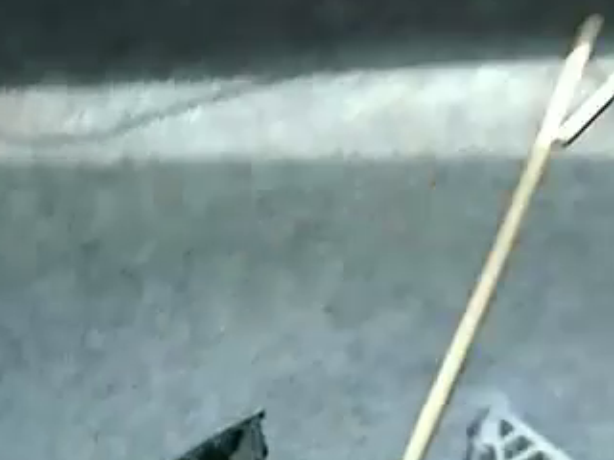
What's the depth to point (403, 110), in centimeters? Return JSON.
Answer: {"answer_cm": 31.5}
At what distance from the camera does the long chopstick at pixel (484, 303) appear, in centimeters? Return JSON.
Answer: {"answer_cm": 28.2}
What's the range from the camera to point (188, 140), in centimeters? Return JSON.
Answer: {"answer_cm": 31.4}
